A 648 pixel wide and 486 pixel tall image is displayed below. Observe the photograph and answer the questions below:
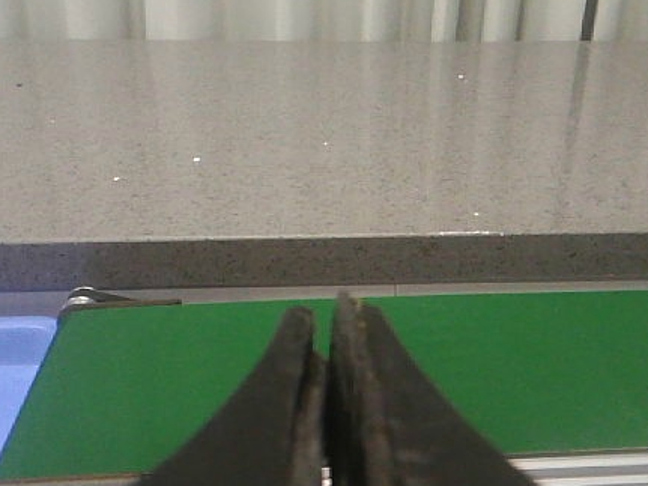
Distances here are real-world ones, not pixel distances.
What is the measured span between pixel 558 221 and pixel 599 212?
0.138 ft

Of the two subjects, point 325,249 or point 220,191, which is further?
point 220,191

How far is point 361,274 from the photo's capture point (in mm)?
560

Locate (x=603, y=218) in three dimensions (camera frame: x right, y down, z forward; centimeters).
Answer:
(21.8, -1.9, 57.4)

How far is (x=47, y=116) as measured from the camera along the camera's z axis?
2.560 feet

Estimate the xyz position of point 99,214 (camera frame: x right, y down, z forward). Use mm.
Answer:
(-173, -22, 572)

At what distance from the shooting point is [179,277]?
1.811 ft

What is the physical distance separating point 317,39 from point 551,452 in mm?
877

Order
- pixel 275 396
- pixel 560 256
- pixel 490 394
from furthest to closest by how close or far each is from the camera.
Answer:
pixel 560 256, pixel 490 394, pixel 275 396

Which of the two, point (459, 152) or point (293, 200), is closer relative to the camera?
point (293, 200)

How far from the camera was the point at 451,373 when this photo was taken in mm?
440

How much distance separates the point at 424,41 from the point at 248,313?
0.778 m

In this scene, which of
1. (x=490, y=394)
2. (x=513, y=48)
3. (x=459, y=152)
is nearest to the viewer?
(x=490, y=394)

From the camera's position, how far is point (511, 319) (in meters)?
0.489

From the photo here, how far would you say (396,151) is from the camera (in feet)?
2.303

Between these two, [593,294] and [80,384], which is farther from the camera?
[593,294]

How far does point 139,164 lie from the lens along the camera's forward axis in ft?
2.177

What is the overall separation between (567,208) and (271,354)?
0.527 meters

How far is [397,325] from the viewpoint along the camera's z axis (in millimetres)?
482

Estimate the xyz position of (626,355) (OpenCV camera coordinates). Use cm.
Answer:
(18.5, 6.9, 45.8)

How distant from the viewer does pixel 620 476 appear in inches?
15.50

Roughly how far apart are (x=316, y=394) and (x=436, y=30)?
1106 millimetres

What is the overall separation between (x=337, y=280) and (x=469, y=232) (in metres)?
0.106
